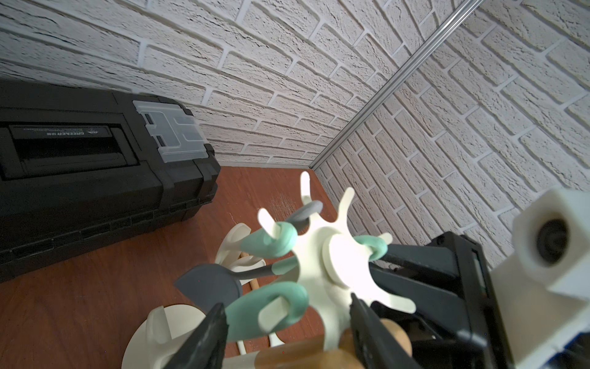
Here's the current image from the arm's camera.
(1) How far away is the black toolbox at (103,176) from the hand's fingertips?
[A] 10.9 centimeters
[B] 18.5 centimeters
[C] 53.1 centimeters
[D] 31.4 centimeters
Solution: D
